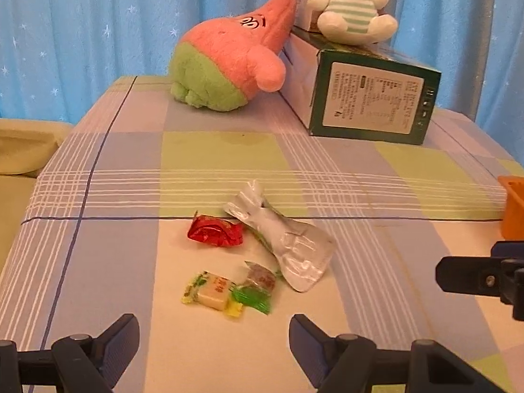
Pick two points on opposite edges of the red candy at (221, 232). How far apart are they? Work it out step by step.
Actual size ≈ 4.5 cm
Opposite edges: (190, 226), (242, 237)
Apparent size = √((242 − 190)² + (237 − 226)²) = 53 px
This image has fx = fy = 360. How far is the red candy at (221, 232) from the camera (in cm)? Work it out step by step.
Depth = focal length × actual size ÷ apparent size = 360 × 4.5 ÷ 53 = 30.6 cm
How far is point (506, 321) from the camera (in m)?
0.244
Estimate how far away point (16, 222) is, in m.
0.807
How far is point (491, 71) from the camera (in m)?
0.614
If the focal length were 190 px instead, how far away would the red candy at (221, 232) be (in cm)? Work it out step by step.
Depth = focal length × actual size ÷ apparent size = 190 × 4.5 ÷ 53 = 16.1 cm
